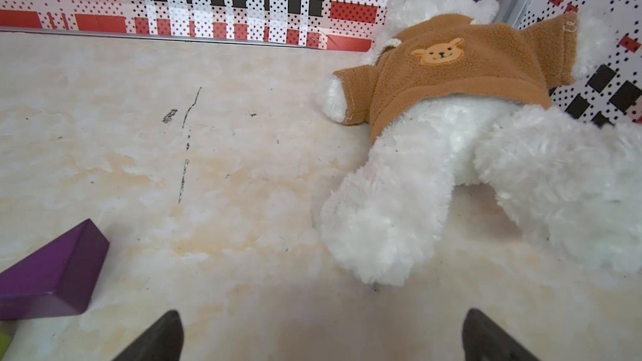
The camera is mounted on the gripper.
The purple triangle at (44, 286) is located 5.6 in from the end effector's fingertips.
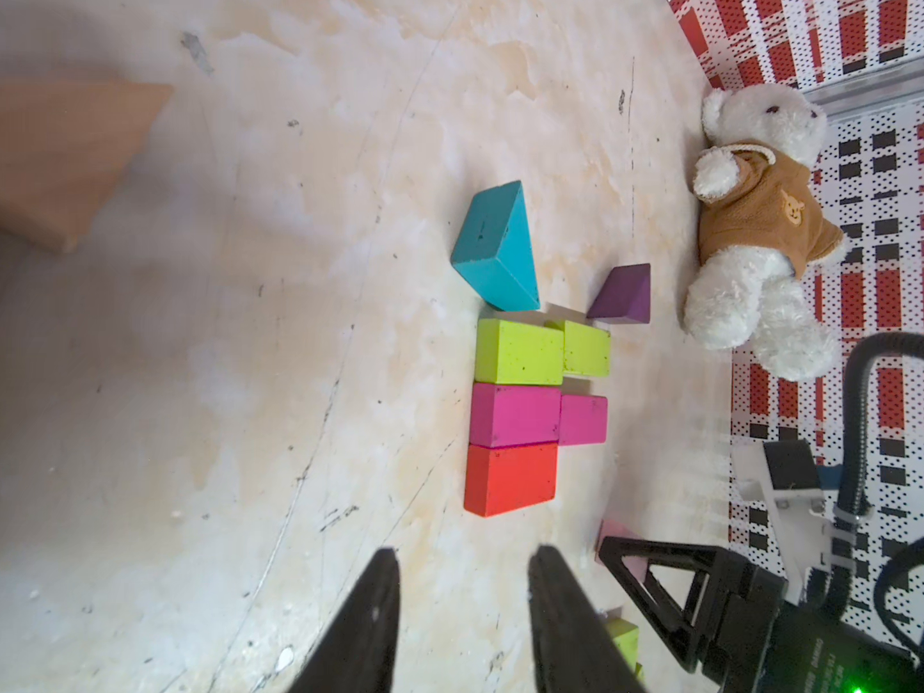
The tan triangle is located 4.6 in from the end effector's fingertips.
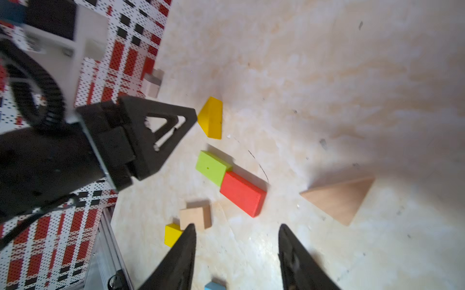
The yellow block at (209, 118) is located 6.5 in from the end effector's fingertips.
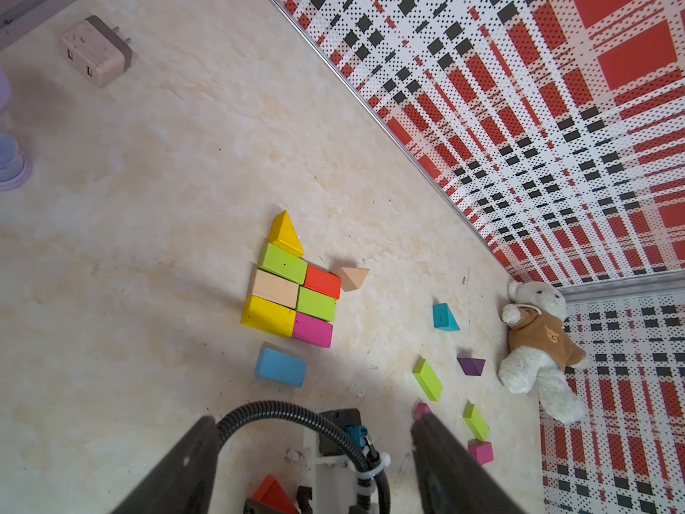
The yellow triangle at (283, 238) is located 10.9 in from the end effector's fingertips.
